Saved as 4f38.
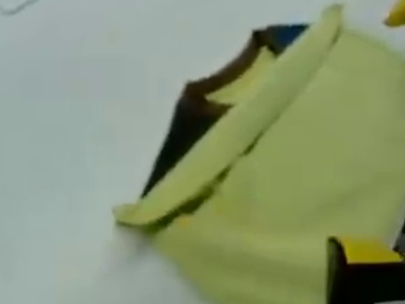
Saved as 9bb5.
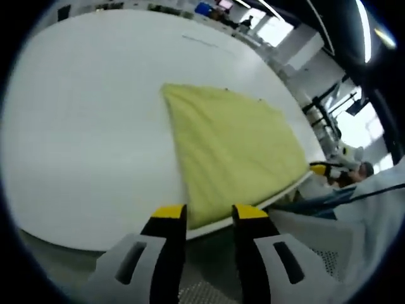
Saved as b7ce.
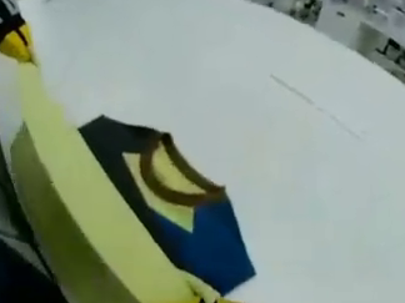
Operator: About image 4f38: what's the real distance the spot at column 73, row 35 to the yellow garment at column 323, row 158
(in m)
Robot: 0.318 metres
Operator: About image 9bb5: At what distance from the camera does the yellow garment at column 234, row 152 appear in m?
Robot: 0.197 metres
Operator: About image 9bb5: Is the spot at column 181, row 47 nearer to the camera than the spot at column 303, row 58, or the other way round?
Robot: the spot at column 181, row 47
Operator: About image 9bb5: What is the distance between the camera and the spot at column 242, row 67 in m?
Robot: 0.447 metres
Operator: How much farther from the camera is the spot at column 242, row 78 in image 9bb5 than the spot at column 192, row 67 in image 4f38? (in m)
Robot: 0.068 metres
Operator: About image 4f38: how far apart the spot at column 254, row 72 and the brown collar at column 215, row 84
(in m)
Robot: 0.048 metres
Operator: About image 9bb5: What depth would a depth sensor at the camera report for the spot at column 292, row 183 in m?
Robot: 0.242 metres
